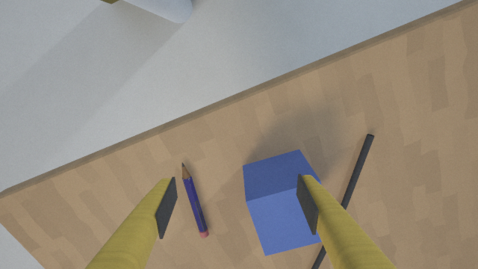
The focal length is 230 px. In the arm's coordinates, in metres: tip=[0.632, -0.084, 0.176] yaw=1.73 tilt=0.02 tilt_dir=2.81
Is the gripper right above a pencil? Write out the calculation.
Pencil: at (194, 202)
Going straight down, the gripper lands at: (234, 132)
Offset right in the picture ≈ -0.040 m
Offset up in the picture ≈ -0.068 m
Picture right, in the arm's axes = (cos(yaw), sin(yaw)) = (cos(1.73), sin(1.73)) = (-0.159, 0.987)
Picture up, in the arm's axes = (-sin(yaw), cos(yaw)) = (-0.987, -0.159)
Move = offset right * picture right + offset up * picture up = -0.040 * (-0.159, 0.987) + (-0.068) * (-0.987, -0.159) = (0.073, -0.029) m
Goal = tip + move = (0.632, -0.084) + (0.073, -0.029) = (0.705, -0.113) m
Distance to move = sqrt(0.073^2 + (-0.029)^2) = 0.079 m
Lined up (within 0.02 m)? 0.079 >= 0.02, so no
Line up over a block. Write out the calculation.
Block: at (278, 202)
Going straight down, the gripper lands at: (234, 132)
Offset right in the picture ≈ 0.032 m
Offset up in the picture ≈ -0.034 m
Picture right, in the arm's axes = (cos(yaw), sin(yaw)) = (cos(1.73), sin(1.73)) = (-0.159, 0.987)
Picture up, in the arm's axes = (-sin(yaw), cos(yaw)) = (-0.987, -0.159)
Move = offset right * picture right + offset up * picture up = 0.032 * (-0.159, 0.987) + (-0.034) * (-0.987, -0.159) = (0.028, 0.037) m
Goal = tip + move = (0.632, -0.084) + (0.028, 0.037) = (0.660, -0.047) m
Distance to move = sqrt(0.028^2 + 0.037^2) = 0.046 m
Lined up already (within 0.02 m)? 0.046 >= 0.02, so no
